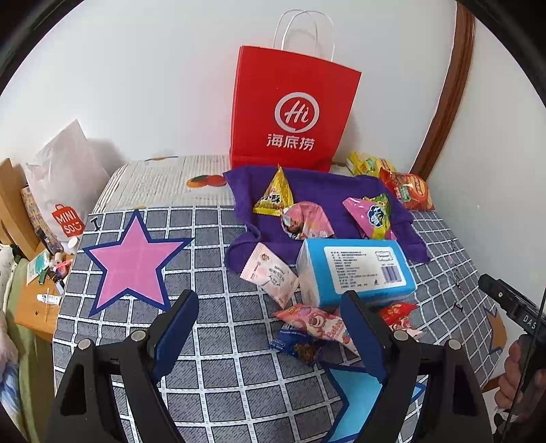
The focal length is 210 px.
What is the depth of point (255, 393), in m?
0.17
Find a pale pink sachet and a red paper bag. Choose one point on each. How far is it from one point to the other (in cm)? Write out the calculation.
Pale pink sachet: at (271, 274), depth ~ 24.2 cm
Red paper bag: at (292, 112), depth ~ 33.1 cm
Offset in the image plane ~ 27.2 cm
Depth offset = 33.1 - 24.2 = 8.9 cm
Distance = sqrt(offset in the image plane**2 + depth offset**2) = sqrt(27.2**2 + 8.9**2) = 28.6 cm
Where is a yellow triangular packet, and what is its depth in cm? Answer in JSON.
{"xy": [275, 194], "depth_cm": 33.6}
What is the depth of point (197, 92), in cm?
36.0
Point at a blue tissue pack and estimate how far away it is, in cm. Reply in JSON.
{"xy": [355, 271], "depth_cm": 23.1}
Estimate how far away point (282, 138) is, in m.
0.37
